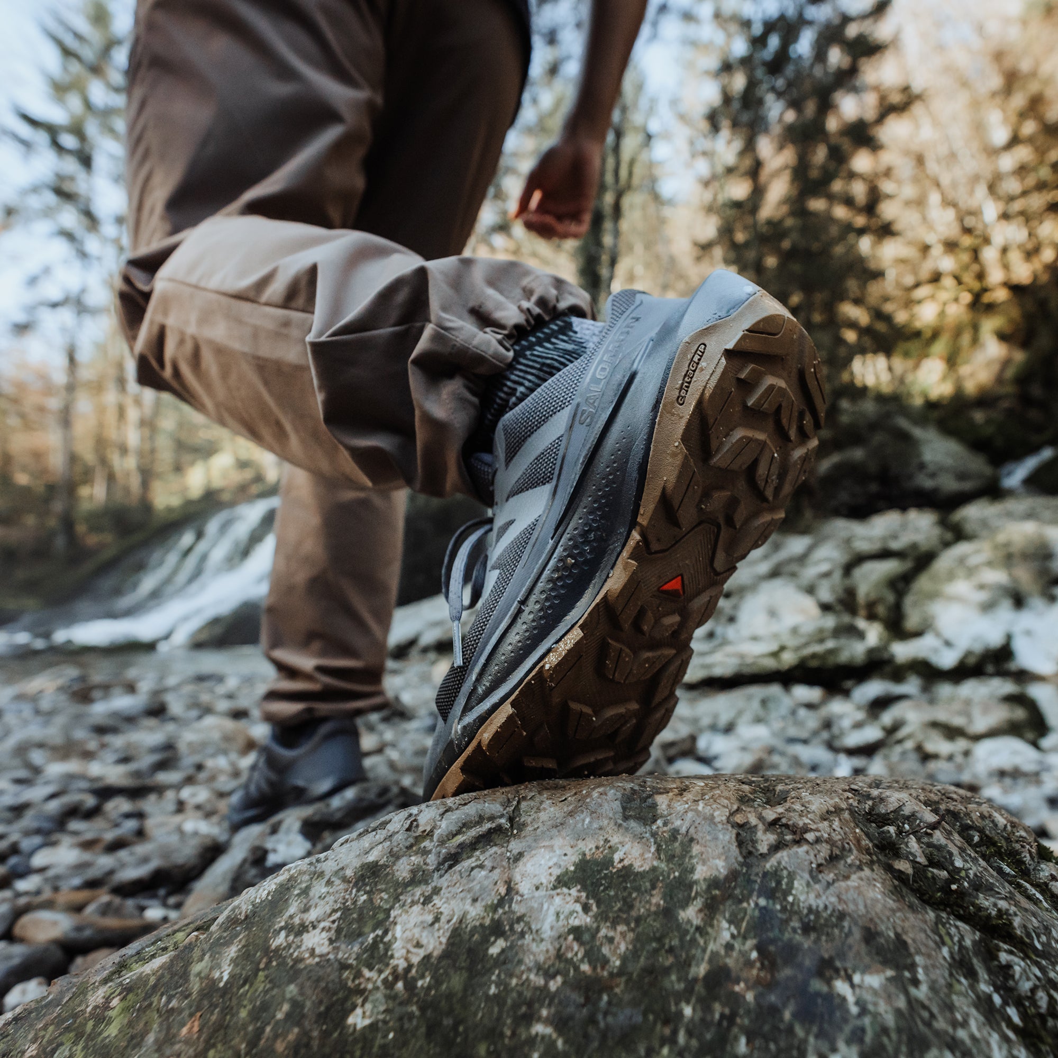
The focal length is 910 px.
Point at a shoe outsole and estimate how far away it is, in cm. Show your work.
Location: (665, 554)
Endpoints: (534, 778), (796, 326)
Size in the image = √((796 - 534)² + (778 - 326)²) = 522 px
Real size ≈ 23.2 cm
Distance = focal length × real size / size in the image = 910 × 23.2 / 522 = 40.4 cm
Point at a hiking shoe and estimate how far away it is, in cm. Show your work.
Location: (619, 533)
Endpoints: (449, 795), (758, 288)
Size in the image = √((758 - 449)² + (795 - 288)²) = 594 px
Real size ≈ 26.6 cm
Distance = focal length × real size / size in the image = 910 × 26.6 / 594 = 40.8 cm
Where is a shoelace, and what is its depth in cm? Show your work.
Location: (463, 574)
Endpoints: (453, 664), (475, 518)
Size in the image = √((475 - 453)² + (664 - 518)²) = 148 px
Real size ≈ 7.7 cm
Distance = focal length × real size / size in the image = 910 × 7.7 / 148 = 47.3 cm
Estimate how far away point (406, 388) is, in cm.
43.3
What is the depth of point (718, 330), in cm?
38.6
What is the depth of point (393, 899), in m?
0.354
